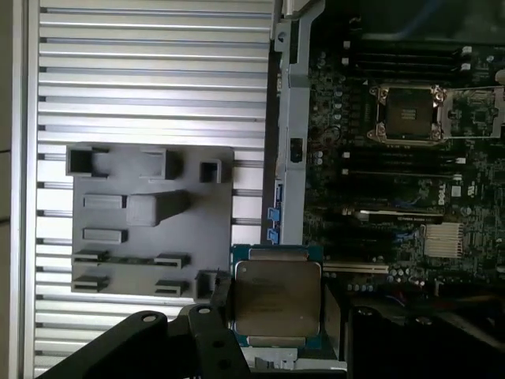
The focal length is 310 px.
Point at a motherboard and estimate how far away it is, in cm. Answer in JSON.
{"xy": [430, 134], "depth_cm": 39.5}
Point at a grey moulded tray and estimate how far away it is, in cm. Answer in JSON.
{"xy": [143, 211], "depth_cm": 28.4}
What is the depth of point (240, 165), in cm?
42.4
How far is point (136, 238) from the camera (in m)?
0.426
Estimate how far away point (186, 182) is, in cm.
42.2
